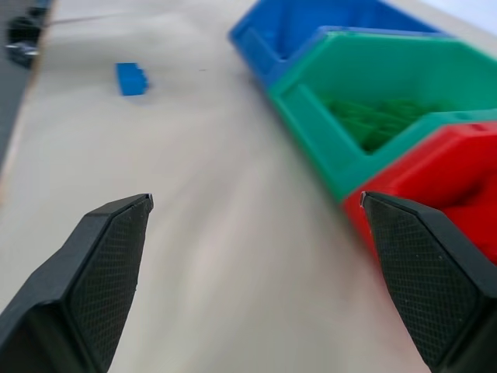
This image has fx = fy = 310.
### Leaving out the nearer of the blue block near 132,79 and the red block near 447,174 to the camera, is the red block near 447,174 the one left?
No.

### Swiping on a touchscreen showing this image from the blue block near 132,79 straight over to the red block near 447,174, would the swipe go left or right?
Right.

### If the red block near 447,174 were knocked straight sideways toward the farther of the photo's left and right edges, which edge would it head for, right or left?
Left.

